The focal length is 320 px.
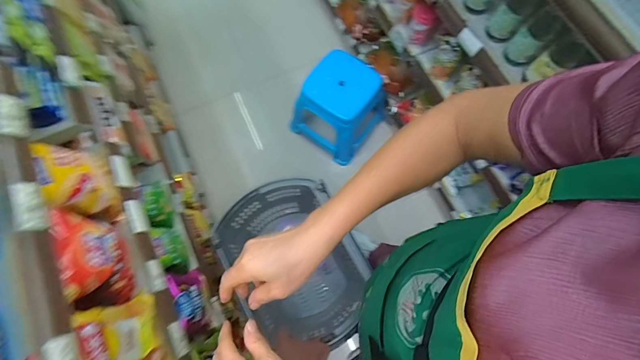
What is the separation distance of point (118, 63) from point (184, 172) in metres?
0.443

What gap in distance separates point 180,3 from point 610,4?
2.374 m

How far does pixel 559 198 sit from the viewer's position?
202 millimetres

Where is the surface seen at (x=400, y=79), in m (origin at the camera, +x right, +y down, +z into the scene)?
(0.359, -0.450, 1.448)

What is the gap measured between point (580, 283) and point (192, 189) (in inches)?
47.10

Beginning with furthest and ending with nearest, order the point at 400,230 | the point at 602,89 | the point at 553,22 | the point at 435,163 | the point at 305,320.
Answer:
the point at 400,230 > the point at 305,320 > the point at 553,22 > the point at 435,163 > the point at 602,89

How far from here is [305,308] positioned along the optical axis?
4.046 ft

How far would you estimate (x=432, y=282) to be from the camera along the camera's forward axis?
374 millimetres

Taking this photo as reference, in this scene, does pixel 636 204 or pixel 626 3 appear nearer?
pixel 636 204

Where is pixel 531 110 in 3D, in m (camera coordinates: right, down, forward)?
(0.173, -0.057, 0.264)

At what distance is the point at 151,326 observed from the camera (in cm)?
53.8

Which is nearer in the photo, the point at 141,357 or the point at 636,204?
the point at 636,204

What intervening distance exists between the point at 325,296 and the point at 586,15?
1.075m

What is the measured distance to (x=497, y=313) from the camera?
0.188m

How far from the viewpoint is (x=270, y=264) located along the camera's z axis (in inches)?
13.21

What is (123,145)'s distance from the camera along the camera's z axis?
2.498 ft

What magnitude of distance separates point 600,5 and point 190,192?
1174 millimetres

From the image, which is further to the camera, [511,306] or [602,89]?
[602,89]

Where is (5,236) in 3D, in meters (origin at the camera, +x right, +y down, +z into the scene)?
(-0.342, 0.062, 0.351)

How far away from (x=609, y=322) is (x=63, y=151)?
701mm

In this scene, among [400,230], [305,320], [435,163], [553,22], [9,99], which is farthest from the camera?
[400,230]

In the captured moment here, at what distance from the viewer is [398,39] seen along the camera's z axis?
1.084 metres

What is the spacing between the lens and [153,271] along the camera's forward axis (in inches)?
24.68
